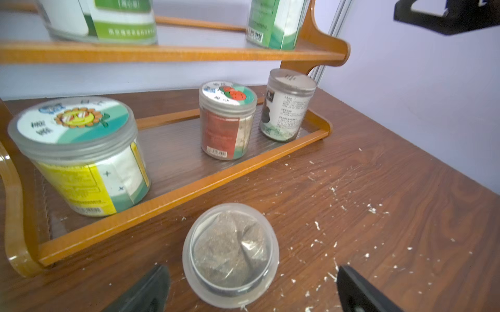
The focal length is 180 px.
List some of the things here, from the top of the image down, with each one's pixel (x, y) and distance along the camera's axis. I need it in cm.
1. white labeled plastic jar: [117, 21]; 13.6 cm
2. green labeled plastic jar: [276, 24]; 23.8 cm
3. white labeled plastic jar: [289, 93]; 29.1 cm
4. white labeled plastic jar: [227, 109]; 23.3 cm
5. white labeled plastic jar: [88, 148]; 14.1 cm
6. open clear plastic jar: [230, 255]; 14.4 cm

